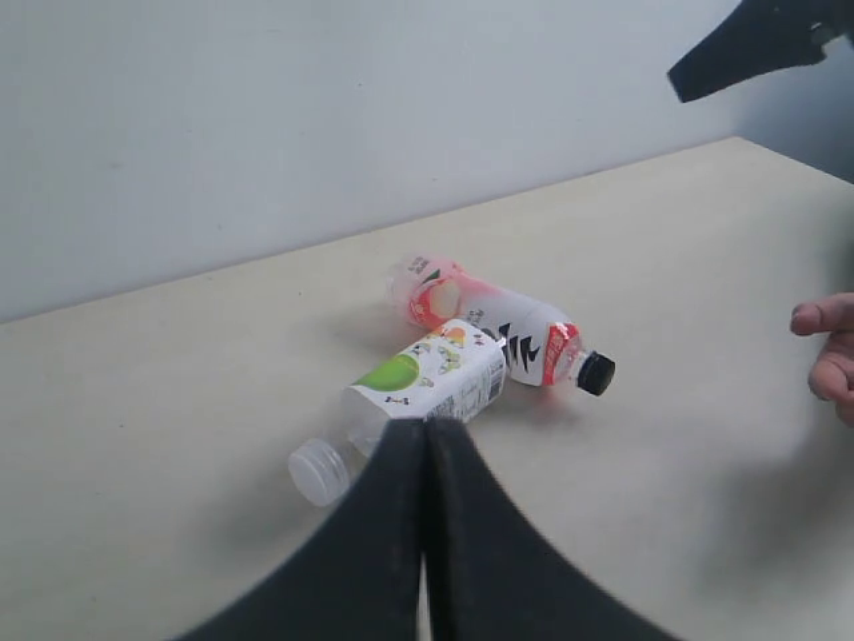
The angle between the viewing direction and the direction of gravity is 52°.
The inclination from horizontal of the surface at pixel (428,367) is 4°.
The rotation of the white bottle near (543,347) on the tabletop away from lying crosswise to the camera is 38°.
